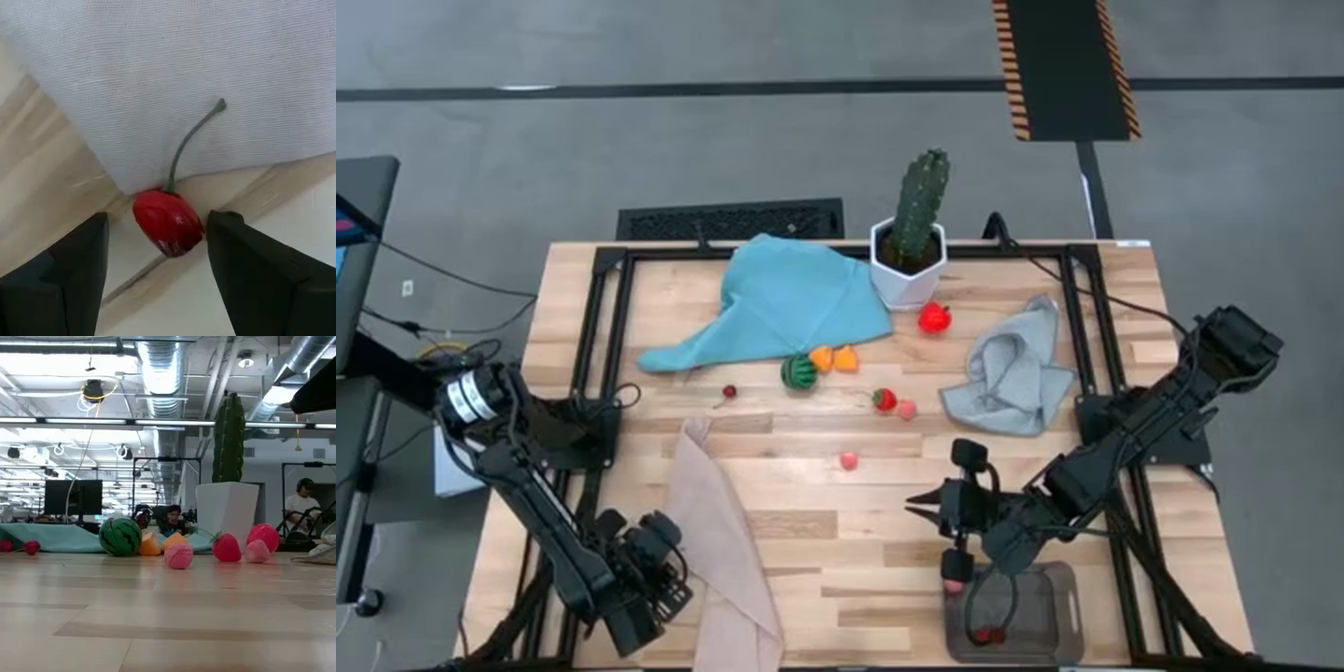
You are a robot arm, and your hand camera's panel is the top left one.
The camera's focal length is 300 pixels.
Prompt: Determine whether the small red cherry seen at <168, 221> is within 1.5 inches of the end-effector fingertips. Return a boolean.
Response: true

